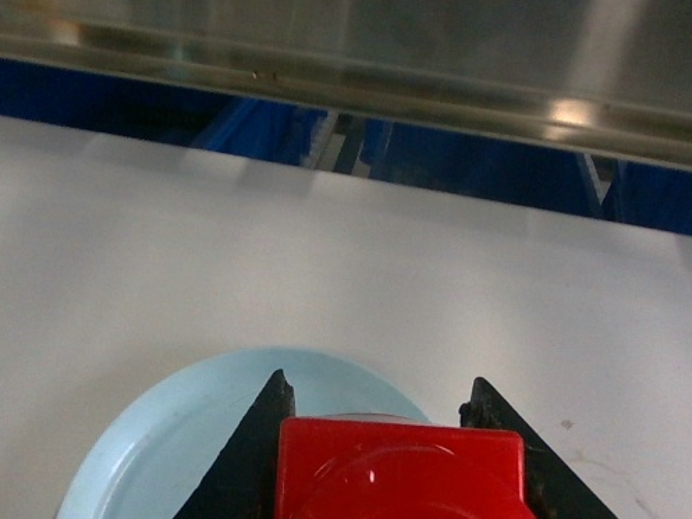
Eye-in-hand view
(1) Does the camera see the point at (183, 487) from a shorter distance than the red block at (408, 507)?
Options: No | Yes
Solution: No
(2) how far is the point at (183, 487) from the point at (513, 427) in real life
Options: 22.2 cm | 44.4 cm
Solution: 22.2 cm
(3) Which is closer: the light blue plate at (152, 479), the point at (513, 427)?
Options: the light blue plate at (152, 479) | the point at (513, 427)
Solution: the point at (513, 427)
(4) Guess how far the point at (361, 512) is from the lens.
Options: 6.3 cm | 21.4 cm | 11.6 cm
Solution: 6.3 cm
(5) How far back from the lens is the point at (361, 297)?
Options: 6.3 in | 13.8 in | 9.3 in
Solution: 13.8 in
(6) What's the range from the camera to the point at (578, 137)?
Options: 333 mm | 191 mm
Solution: 333 mm
